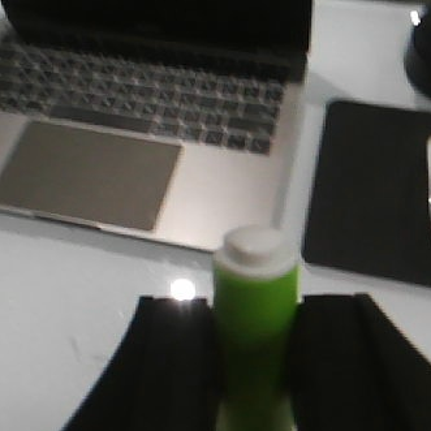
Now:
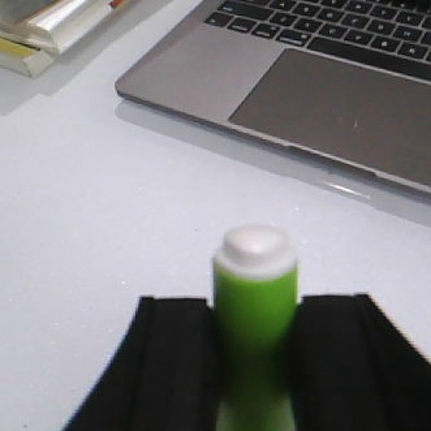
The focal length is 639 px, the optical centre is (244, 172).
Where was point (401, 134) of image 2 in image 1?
[118, 187]
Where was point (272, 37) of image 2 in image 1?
[18, 110]
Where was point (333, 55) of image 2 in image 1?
[67, 120]
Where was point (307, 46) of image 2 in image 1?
[47, 115]
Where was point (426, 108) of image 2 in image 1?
[137, 160]
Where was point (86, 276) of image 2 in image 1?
out of view
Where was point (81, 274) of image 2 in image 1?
out of view
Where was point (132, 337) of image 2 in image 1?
on the gripper
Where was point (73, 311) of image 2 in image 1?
out of view
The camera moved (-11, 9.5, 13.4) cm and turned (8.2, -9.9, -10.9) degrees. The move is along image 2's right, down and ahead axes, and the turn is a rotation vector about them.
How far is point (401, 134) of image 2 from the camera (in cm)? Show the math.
Same point in image 1: (118, 187)
Lens distortion: small
Without the rotation = (118, 187) rotated by (-8.2, 9.9, 10.9) degrees = (220, 264)
Parallax in x = 220 - 401 = -181 px
Pixels from centre = 220 - 244 = -24 px
Depth = (focal length * move right - pixels from centre * move ahead) / parallax = (639 * (-11) - (-24) * 13.4) / (-181) = (-7029 - (-321.6)) / (-181) = -6707.4 / (-181) = 37.1 cm
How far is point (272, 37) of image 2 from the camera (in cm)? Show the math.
Same point in image 1: (18, 110)
Lens distortion: small
Without the rotation = (18, 110) rotated by (-8.2, 9.9, 10.9) degrees = (143, 173)
Parallax in y = 173 - 37 = 136 px
Pixels from centre = 173 - 172 = 1 px
Depth = (focal length * move down - pixels from centre * move ahead) / parallax = (639 * 9.5 - 1 * 13.4) / 136 = (6070.5 - 13.4) / 136 = 6057.1 / 136 = 44.5 cm
